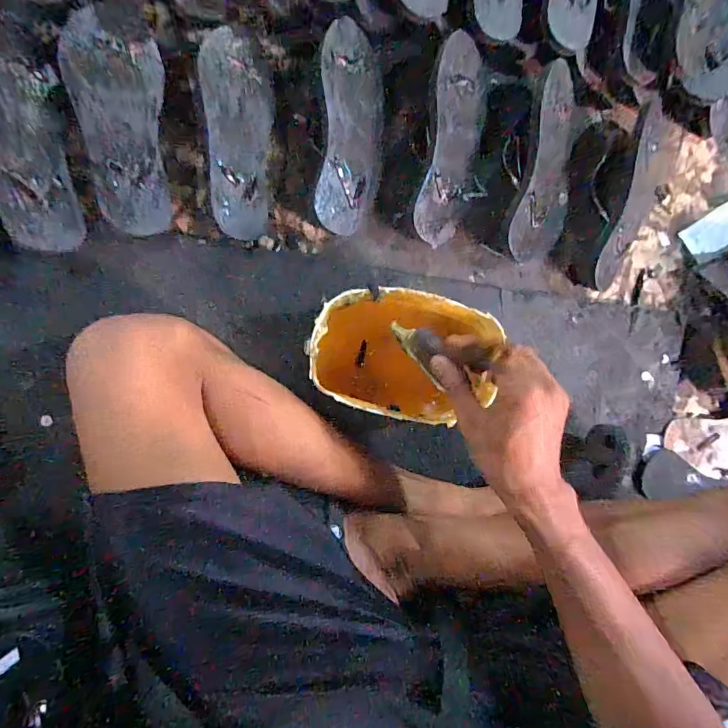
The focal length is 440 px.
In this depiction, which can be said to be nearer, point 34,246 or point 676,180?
point 34,246

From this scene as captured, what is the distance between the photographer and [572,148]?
56.2 cm

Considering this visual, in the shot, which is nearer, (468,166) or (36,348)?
(36,348)

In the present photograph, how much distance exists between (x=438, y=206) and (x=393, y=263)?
0.083 meters

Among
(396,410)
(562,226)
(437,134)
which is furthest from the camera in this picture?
(562,226)

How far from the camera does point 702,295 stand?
0.561 m

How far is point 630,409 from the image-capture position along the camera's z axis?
1.838 ft

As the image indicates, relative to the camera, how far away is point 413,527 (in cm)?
45.5

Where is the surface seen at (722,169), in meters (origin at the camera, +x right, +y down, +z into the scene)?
(0.501, -0.272, 0.609)

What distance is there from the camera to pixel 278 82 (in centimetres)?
51.2

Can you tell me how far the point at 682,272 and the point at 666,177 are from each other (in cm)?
13.6

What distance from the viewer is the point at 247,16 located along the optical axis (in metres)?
0.507

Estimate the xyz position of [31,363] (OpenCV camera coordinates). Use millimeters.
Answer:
(-365, 0, 478)

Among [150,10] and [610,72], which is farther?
[610,72]

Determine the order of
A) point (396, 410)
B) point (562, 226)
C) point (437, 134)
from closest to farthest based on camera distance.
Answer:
point (396, 410) → point (437, 134) → point (562, 226)

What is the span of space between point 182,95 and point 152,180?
10.5cm

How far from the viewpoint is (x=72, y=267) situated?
0.461 meters

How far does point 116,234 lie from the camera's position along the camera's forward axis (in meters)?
0.472

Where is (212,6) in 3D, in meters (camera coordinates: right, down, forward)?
(-0.172, -0.408, 0.496)

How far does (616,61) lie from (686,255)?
269 millimetres

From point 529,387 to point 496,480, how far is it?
8.0 cm

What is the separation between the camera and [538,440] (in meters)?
0.337

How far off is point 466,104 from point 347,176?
0.170 meters
